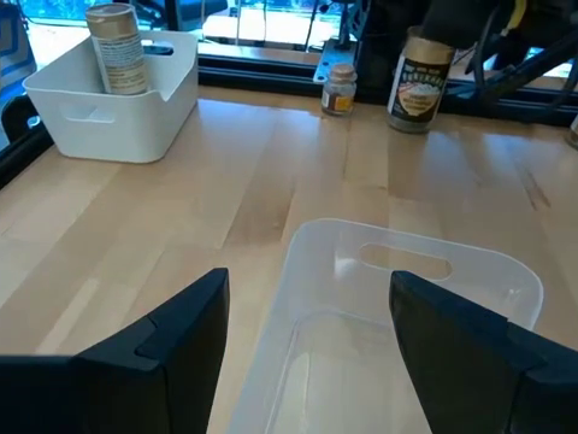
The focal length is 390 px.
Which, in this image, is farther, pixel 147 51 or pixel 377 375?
pixel 147 51

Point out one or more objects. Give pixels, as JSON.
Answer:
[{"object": "clear tray", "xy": [358, 350]}]

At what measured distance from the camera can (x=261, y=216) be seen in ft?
1.20

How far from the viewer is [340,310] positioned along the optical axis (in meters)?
0.29

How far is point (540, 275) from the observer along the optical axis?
1.085 ft

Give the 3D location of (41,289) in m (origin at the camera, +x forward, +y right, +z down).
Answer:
(0.287, -0.191, 0.056)

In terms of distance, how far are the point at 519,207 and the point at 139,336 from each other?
1.368 feet

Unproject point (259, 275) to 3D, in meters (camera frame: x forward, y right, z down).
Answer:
(0.313, -0.024, 0.047)

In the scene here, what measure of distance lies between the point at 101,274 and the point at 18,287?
62mm

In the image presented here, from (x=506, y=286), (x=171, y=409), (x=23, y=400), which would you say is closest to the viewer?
(x=23, y=400)

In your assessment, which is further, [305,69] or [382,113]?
[305,69]

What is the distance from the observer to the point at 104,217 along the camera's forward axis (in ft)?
1.15

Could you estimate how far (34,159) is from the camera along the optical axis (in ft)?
1.35

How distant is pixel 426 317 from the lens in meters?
0.09

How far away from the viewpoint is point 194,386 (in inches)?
2.87

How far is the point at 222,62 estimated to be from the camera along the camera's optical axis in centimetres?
60.3

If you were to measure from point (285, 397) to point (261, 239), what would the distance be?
0.14 meters

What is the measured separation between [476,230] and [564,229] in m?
0.08
